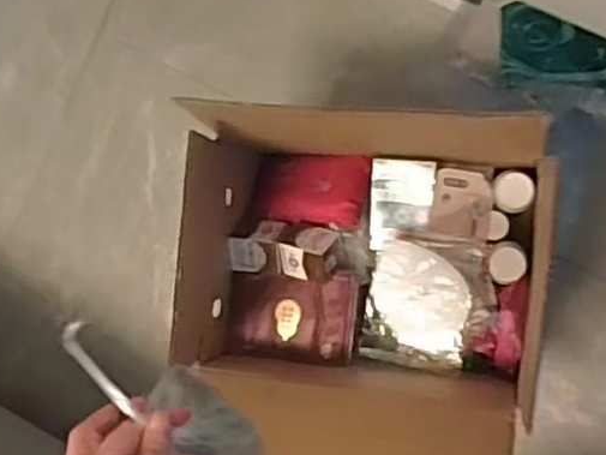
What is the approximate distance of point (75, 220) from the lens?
118.3cm

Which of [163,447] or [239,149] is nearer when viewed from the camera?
[163,447]

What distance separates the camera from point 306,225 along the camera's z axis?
937 mm

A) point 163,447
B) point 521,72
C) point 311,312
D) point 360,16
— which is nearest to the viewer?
point 163,447

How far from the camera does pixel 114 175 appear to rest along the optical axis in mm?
1167

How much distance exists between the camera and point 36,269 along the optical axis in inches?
46.91

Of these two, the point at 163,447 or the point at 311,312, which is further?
the point at 311,312

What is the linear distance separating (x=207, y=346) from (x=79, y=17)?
56.4 centimetres

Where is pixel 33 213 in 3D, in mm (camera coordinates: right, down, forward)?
(-400, -21, 1193)

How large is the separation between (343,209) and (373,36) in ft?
1.026

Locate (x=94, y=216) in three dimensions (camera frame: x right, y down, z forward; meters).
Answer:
(-0.307, -0.015, 1.179)

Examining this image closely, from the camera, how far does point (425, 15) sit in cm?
104.3

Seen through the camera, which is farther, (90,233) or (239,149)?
(90,233)

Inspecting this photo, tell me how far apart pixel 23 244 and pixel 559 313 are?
0.776 meters

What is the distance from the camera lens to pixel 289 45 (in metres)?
1.133

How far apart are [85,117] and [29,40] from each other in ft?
0.463

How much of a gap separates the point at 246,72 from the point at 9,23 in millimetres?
359

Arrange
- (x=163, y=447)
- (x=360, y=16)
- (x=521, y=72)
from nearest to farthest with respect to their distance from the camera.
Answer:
(x=163, y=447)
(x=521, y=72)
(x=360, y=16)

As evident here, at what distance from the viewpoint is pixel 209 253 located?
879mm

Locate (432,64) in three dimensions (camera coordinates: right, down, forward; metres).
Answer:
(0.178, -0.224, 1.086)

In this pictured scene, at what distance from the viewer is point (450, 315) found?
89.7cm

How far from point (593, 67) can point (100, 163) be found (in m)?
0.699

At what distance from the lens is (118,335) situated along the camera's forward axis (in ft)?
3.863
